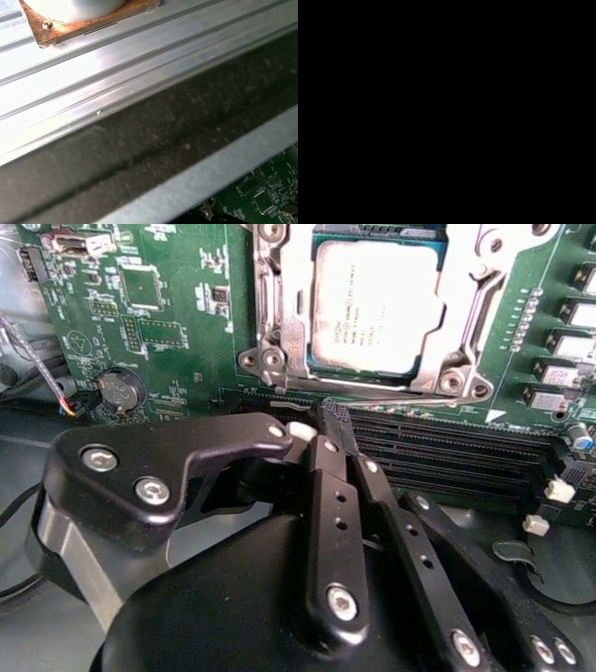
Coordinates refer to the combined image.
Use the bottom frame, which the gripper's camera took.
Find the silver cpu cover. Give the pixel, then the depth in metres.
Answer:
(296, 290), 0.129 metres

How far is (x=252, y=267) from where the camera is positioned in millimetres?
134

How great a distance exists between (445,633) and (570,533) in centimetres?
14.2

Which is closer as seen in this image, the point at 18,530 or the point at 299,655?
the point at 299,655

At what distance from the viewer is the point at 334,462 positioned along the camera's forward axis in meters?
0.113

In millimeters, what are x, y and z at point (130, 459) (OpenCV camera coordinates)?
(-35, 3, 77)

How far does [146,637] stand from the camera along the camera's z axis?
55mm

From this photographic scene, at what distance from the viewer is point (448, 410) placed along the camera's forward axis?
5.91 inches

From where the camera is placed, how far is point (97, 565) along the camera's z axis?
68 millimetres

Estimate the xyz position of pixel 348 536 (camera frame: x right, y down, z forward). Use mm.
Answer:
(12, 20, 83)

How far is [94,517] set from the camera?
0.070 metres

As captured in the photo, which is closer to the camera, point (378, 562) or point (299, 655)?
point (299, 655)

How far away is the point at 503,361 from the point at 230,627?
5.07 inches

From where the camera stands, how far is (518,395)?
14.0cm

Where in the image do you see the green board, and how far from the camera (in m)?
(177, 318), 0.153 m

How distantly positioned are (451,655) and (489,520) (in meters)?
0.129

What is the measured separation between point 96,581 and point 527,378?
149mm

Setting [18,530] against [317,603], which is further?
[18,530]

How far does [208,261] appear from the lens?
0.136 meters
